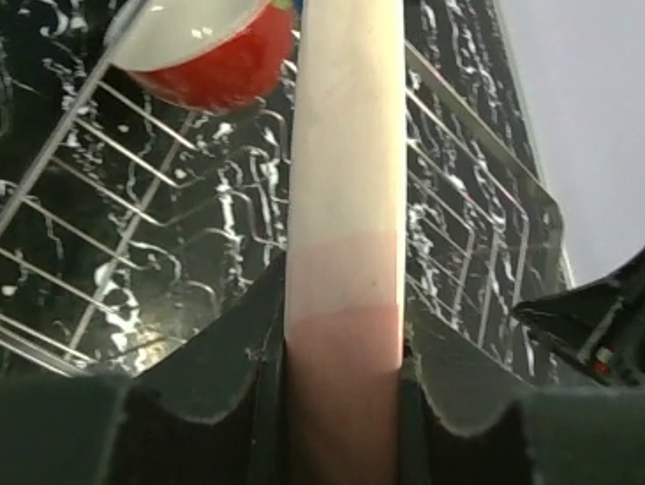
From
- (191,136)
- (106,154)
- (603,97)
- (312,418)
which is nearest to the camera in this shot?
(312,418)

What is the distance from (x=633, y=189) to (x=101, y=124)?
0.662 m

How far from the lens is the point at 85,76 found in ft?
1.429

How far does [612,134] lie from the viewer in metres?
0.844

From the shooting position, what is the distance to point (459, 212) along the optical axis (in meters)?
0.689

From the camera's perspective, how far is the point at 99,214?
0.426 m

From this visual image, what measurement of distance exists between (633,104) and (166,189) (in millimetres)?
621

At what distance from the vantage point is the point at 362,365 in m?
0.088

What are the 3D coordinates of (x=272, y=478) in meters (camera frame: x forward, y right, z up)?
(0.081, -0.006, -0.027)

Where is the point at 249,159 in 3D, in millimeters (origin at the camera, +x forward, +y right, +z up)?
(516, -54, 63)

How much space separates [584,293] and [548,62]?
0.488 meters

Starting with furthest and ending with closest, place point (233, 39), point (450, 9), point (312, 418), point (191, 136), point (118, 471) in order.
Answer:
1. point (450, 9)
2. point (191, 136)
3. point (233, 39)
4. point (312, 418)
5. point (118, 471)

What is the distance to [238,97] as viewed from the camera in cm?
39.6

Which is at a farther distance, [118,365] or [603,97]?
[603,97]

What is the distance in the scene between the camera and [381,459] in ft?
0.288

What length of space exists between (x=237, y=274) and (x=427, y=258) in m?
0.218

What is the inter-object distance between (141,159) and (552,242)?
1.755 ft

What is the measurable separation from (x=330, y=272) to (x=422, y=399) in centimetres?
2.1

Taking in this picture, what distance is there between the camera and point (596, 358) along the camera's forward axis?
1.575 ft

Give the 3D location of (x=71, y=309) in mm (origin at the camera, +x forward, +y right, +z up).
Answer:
(405, -144, -38)

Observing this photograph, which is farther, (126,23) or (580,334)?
(580,334)

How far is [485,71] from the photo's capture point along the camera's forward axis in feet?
2.570

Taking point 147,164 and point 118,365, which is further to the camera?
point 147,164
